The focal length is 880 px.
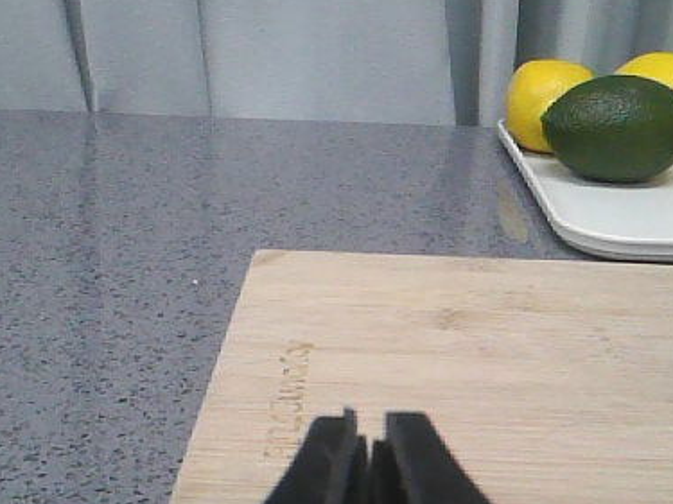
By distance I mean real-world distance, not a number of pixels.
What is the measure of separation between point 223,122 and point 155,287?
31.3 cm

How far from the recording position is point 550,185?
1.747 feet

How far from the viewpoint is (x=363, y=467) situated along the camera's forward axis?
0.391ft

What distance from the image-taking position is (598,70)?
70.9 centimetres

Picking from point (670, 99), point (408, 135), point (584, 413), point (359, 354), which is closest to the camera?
point (584, 413)

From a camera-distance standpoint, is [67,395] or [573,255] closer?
[67,395]

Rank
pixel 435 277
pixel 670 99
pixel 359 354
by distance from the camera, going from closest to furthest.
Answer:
1. pixel 359 354
2. pixel 435 277
3. pixel 670 99

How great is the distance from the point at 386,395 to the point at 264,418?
0.130ft

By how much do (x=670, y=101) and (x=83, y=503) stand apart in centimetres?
40.7

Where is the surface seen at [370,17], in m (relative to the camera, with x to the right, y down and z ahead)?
(0.026, -0.176, 0.663)

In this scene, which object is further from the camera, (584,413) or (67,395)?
(67,395)

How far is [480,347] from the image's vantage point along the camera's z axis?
30.6cm

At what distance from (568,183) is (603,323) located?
0.227 meters

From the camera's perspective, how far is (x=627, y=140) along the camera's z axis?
509 millimetres

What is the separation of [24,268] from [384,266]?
164 millimetres

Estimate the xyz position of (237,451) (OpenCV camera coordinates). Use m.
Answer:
(-0.027, 0.055, 0.244)

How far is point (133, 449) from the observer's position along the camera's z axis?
273mm

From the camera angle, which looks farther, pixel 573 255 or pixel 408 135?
pixel 408 135

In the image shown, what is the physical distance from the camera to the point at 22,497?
0.251 m

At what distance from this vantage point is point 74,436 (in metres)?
0.279

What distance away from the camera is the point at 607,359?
300mm

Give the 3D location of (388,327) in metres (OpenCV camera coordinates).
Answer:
(0.019, 0.027, 0.319)

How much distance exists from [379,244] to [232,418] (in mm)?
197
